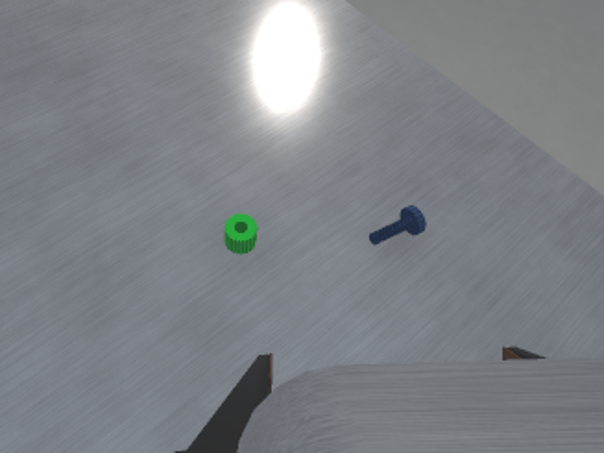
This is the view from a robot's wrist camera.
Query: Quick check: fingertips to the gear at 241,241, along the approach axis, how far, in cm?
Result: The gear at 241,241: 13.0 centimeters.
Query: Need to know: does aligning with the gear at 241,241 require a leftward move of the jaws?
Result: Yes.
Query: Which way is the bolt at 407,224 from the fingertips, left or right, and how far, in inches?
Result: Just about 1.9 inches to the right.
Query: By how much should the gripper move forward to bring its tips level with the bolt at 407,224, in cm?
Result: About 15.2 centimeters along the axis.
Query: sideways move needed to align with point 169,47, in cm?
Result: 12.3 centimeters to the left or so.
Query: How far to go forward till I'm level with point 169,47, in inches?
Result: Still 9.6 inches.
